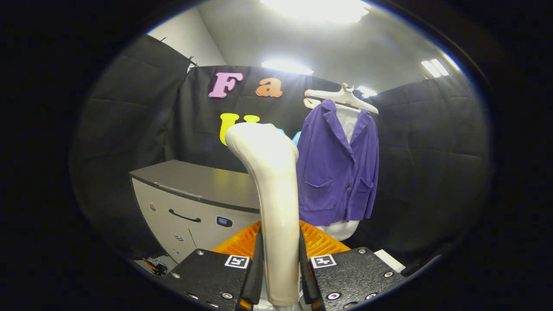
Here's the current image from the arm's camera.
Looking at this photo, what's the depth of the purple jacket at pixel (337, 173)? Round it. -> 0.53 m
Work out how far the garment steamer at pixel (276, 207) is from the camera's viewpoint. Round it. -> 0.11 m
What distance is the spot at pixel (379, 179) from the camera at? Round it. -> 0.88 m
In this image, which is closer: the grey cabinet at pixel (194, 203) or the white shirt at pixel (348, 121)? -> The grey cabinet
which of the spot at pixel (297, 89) and the spot at pixel (349, 101) does the camera see from farther away -> The spot at pixel (297, 89)
Estimate the distance between the camera and the spot at pixel (326, 250). Round it. -> 0.08 m
Pick the farther one: the spot at pixel (219, 239) or the spot at pixel (345, 201). -> The spot at pixel (345, 201)
